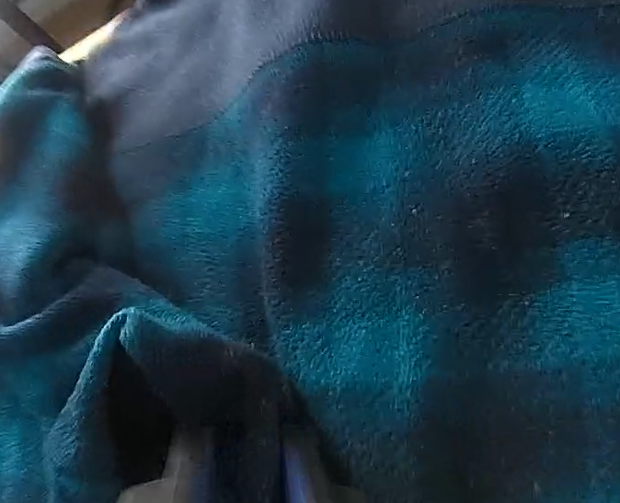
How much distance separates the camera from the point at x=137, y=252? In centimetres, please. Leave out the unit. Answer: 17.1
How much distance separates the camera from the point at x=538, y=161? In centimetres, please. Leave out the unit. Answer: 11.9
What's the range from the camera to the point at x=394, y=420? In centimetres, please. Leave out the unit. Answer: 11.0
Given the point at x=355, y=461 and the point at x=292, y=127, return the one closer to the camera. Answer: point at x=355, y=461
